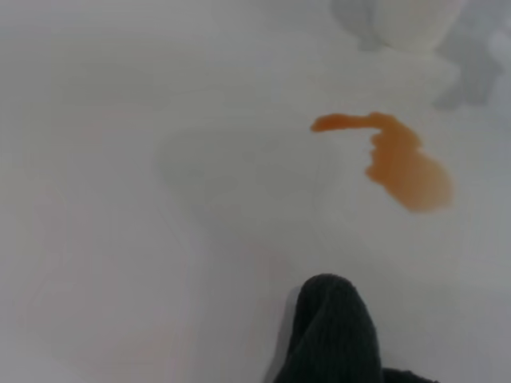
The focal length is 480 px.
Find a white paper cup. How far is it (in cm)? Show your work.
Position in the image: (412, 25)
Opposite edges: (374, 25), (450, 25)
Span in pixels = 450 - 374 = 76 px
True span: about 5.2 cm
Distance from the camera = focal length * true span / span in pixels = 480 * 5.2 / 76 = 32.8 cm
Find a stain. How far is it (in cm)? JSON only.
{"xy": [412, 177], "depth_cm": 28.6}
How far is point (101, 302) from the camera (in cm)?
21.8
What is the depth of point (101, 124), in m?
0.278
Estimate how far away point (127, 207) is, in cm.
24.8
